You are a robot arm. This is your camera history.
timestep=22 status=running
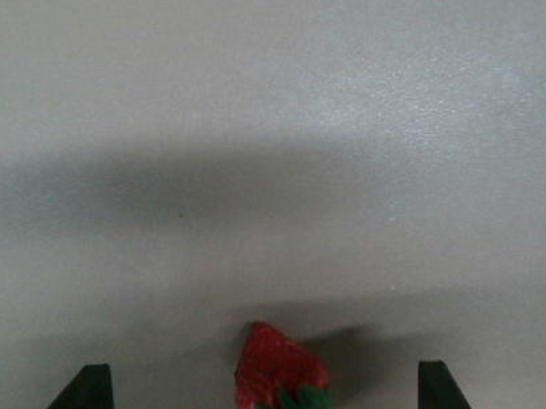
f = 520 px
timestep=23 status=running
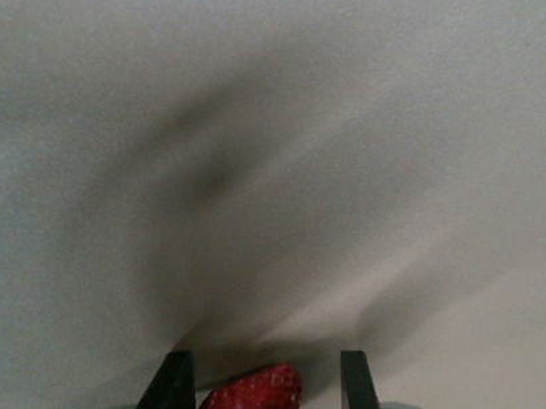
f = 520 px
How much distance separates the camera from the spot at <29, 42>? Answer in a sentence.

Its depth is about 11.8 cm.

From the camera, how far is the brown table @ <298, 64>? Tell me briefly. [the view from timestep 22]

Estimated at 18.2 cm.

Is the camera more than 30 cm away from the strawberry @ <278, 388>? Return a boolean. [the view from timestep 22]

False

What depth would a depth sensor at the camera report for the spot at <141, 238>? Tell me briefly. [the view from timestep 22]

Roughly 19.1 cm from the viewpoint.

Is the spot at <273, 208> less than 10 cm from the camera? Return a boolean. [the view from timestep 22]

False

